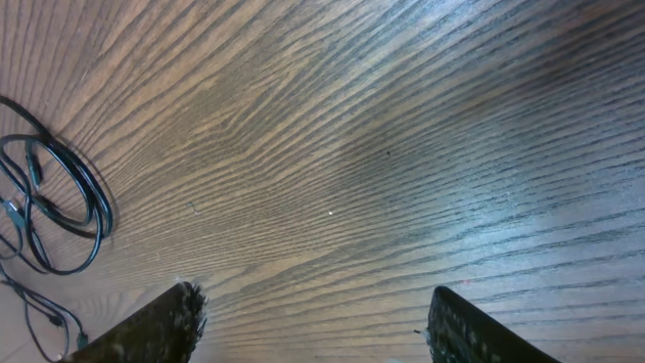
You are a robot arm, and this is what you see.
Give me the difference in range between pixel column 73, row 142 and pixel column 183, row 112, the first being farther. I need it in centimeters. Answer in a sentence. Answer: Along the optical axis, pixel column 73, row 142 is offset behind pixel column 183, row 112 by 7.4 centimetres.
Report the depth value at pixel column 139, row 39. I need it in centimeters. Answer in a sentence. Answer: Pixel column 139, row 39 lies at roughly 17.4 centimetres from the camera.
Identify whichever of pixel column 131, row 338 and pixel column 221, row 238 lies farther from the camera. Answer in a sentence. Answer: In terms of distance to the camera, between pixel column 131, row 338 and pixel column 221, row 238 the larger belongs to pixel column 221, row 238.
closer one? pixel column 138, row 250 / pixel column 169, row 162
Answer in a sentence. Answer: Pixel column 138, row 250 and pixel column 169, row 162 differ in depth, and the closer of them is pixel column 169, row 162.
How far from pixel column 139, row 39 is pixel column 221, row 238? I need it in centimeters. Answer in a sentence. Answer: The distance of pixel column 221, row 238 from pixel column 139, row 39 is about 13.3 centimetres.
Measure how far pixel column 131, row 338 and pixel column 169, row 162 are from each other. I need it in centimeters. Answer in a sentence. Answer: Measured in 3D, the distance from pixel column 131, row 338 to pixel column 169, row 162 is 17.2 centimetres.
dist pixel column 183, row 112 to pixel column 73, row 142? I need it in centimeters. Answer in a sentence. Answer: A string stretched from pixel column 183, row 112 to pixel column 73, row 142 would measure 14.2 centimetres.
